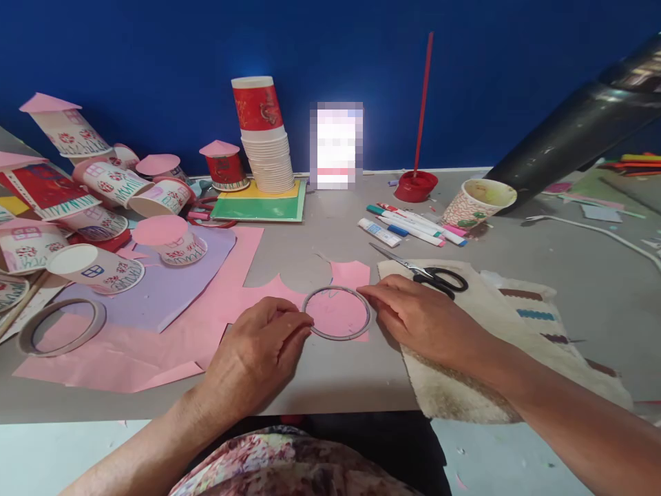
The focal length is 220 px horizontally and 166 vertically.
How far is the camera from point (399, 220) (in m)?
0.383

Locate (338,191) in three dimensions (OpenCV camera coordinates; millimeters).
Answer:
(13, -145, 432)

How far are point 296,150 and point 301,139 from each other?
0.082 feet

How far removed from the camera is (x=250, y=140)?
0.323m

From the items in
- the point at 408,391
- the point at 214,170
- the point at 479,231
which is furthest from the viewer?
the point at 479,231

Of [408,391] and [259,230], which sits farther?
[259,230]

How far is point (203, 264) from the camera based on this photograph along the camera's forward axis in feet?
0.997

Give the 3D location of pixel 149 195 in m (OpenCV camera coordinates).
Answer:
(-0.264, -0.102, 0.291)

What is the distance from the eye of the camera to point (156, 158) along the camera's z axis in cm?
34.0

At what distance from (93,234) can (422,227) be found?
507 millimetres

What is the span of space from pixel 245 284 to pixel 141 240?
0.146m

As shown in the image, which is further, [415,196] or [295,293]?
[415,196]

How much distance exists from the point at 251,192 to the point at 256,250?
0.176 m

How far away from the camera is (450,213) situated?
0.374 meters

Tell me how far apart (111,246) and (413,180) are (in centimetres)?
52.4

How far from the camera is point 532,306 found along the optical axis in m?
0.301

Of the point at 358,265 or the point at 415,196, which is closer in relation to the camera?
the point at 358,265

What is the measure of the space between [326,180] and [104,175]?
35.8 cm

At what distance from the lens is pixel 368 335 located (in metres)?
0.264

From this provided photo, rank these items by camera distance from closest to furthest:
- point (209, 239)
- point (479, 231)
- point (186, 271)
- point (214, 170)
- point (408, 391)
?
point (408, 391), point (186, 271), point (209, 239), point (214, 170), point (479, 231)

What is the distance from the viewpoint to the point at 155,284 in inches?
10.85

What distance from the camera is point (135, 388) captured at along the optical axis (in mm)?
200

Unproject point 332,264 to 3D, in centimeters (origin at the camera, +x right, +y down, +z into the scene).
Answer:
(0.1, 3.2, 32.1)
